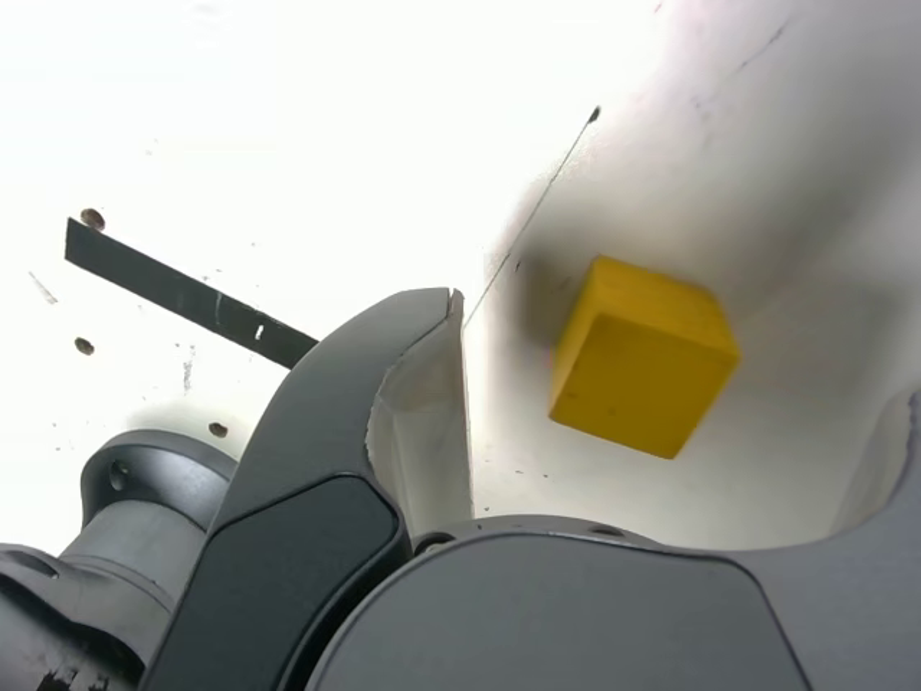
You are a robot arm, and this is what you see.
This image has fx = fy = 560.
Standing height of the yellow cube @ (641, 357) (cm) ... 4.0
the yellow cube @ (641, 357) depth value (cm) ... 15.1
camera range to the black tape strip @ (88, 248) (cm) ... 21.4
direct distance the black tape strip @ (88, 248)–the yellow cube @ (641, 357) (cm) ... 20.6
